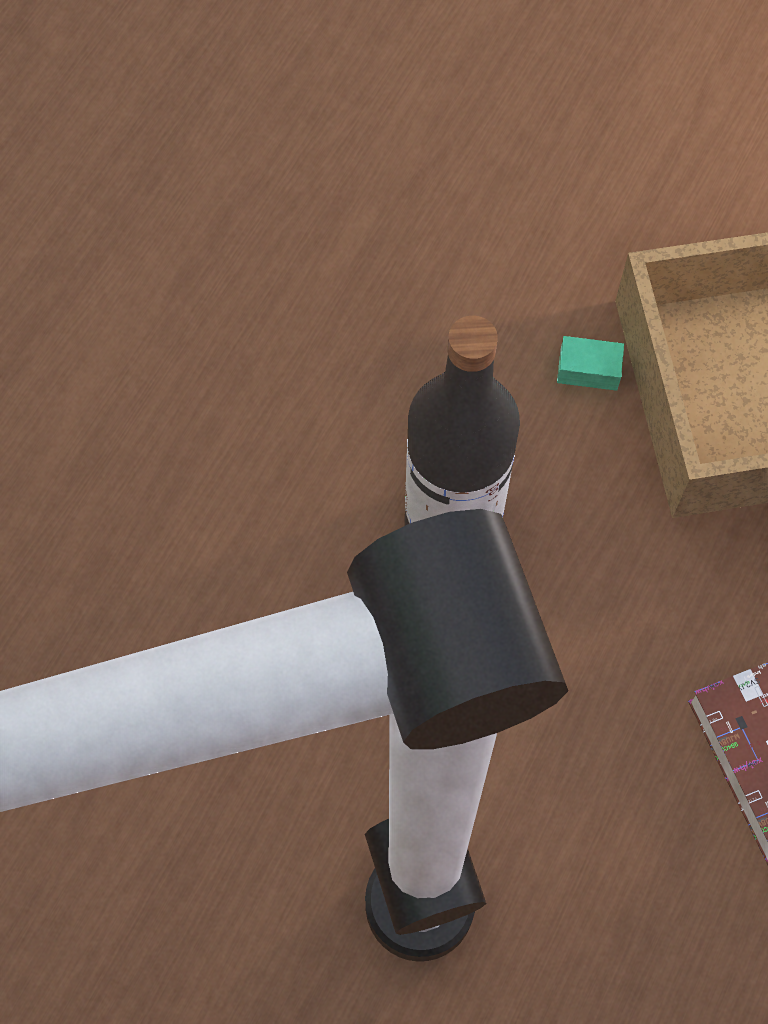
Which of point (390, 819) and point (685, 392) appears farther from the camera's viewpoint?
point (685, 392)

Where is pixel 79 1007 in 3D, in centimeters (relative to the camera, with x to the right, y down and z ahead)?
(-21.3, 34.6, 108.7)

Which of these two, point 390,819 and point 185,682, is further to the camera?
point 390,819

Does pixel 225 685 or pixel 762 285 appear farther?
pixel 762 285

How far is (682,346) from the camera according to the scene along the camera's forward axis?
50.65 inches

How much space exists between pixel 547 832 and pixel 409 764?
51.9 cm

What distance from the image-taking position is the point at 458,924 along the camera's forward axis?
3.526ft

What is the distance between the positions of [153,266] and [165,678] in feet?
2.685

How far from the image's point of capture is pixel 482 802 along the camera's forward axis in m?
1.143

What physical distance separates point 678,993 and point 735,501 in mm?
375

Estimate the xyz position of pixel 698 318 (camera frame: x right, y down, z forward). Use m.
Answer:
(0.262, -0.161, 1.297)

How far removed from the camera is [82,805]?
1.141 meters

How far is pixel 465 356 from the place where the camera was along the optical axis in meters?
0.945

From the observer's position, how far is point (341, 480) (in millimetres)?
1243

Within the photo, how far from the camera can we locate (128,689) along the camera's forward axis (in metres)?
0.560

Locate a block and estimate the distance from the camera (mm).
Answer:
(590, 363), 1257 mm

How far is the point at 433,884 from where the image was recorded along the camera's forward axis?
89.3 centimetres

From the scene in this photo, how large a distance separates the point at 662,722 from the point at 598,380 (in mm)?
283
